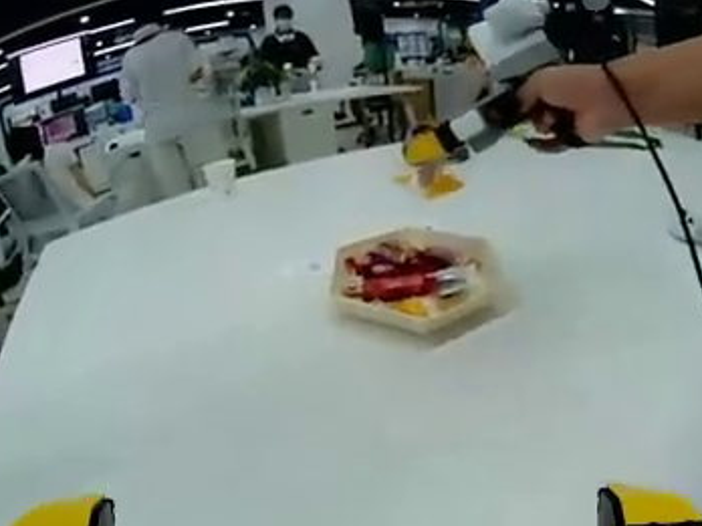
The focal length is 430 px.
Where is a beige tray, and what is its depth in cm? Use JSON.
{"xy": [483, 297], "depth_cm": 43.4}
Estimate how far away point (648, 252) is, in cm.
52.8
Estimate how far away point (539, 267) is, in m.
0.523
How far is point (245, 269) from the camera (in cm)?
60.3
